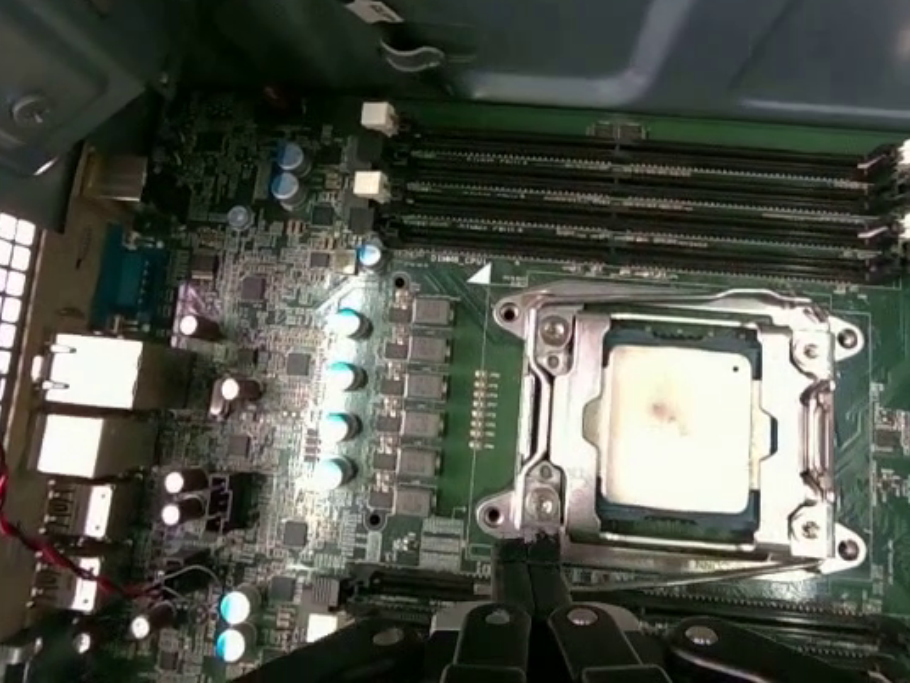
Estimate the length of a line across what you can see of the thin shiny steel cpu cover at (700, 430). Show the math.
True size ≈ 8.3 cm
Edge pixels: (520, 422), (834, 436)
Size in the image = √((834 - 520)² + (436 - 422)²) = 314 px
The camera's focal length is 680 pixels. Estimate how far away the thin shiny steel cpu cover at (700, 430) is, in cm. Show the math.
Depth = focal length · true size / size in the image = 680 · 8.3 / 314 = 18.0 cm
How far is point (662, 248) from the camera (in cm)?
19.1
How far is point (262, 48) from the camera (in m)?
0.183
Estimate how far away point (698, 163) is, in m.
0.193
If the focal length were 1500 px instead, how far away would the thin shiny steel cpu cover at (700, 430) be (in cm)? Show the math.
Depth = focal length · true size / size in the image = 1500 · 8.3 / 314 = 39.6 cm
